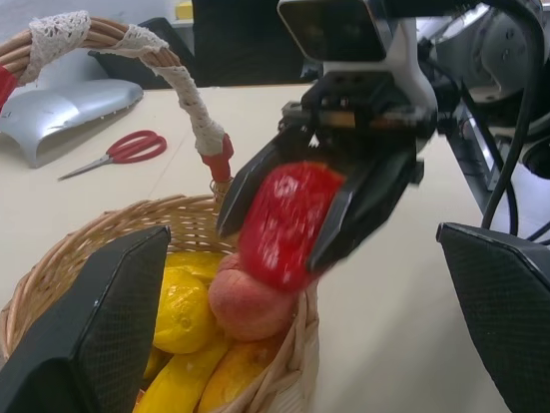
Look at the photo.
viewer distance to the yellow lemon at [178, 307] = 24 cm.
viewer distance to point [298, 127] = 19 cm.
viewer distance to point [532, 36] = 18 cm.
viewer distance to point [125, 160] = 61 cm.
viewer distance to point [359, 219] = 15 cm.
